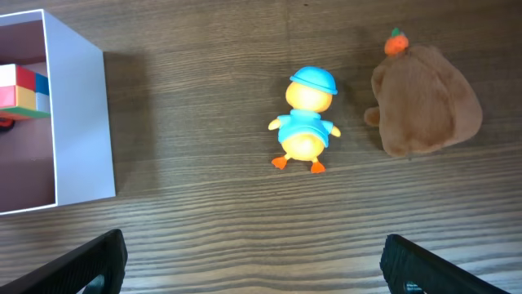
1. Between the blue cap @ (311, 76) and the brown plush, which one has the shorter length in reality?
The blue cap.
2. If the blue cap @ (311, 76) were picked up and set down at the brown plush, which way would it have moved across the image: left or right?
Right.
